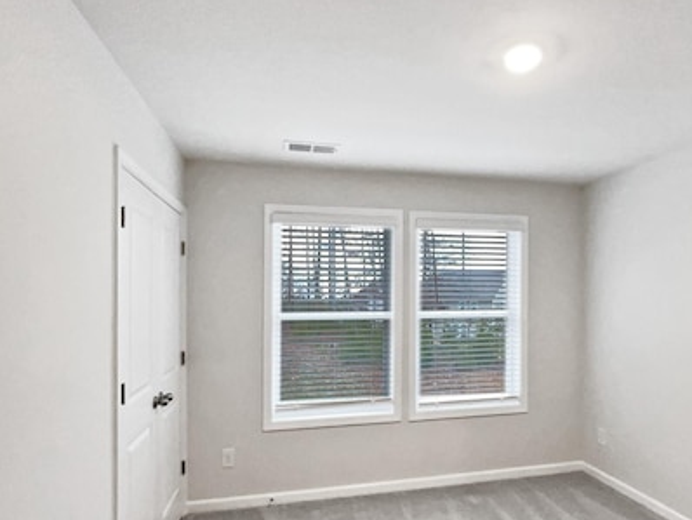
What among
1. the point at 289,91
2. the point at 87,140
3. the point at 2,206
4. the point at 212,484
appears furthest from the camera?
the point at 212,484

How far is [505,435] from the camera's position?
3647mm

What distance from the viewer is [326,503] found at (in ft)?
10.8

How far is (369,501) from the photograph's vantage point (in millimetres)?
3289

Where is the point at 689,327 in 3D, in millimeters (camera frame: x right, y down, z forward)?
(2202, 433, 2752)

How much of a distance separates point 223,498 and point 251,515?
0.86ft

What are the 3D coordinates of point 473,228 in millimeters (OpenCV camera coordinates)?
(1058, -237, 3808)

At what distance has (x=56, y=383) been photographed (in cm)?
159

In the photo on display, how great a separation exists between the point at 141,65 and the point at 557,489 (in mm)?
3729

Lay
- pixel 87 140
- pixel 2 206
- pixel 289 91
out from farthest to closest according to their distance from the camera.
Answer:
1. pixel 289 91
2. pixel 87 140
3. pixel 2 206

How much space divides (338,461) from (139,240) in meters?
2.09

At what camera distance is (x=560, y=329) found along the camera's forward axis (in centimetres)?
383

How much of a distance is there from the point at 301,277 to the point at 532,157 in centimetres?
185

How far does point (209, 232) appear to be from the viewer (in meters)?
3.50

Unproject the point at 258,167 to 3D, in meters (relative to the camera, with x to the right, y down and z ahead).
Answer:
(-0.60, -0.63, 3.60)

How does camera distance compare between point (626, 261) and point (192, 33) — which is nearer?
point (192, 33)

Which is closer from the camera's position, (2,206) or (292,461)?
(2,206)

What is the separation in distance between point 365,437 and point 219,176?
2.17 meters

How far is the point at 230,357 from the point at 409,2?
2.57 meters

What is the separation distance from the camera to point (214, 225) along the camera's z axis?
351cm

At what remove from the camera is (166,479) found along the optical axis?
9.32 feet

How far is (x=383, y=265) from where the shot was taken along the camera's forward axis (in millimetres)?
3708

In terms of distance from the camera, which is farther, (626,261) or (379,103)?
(626,261)
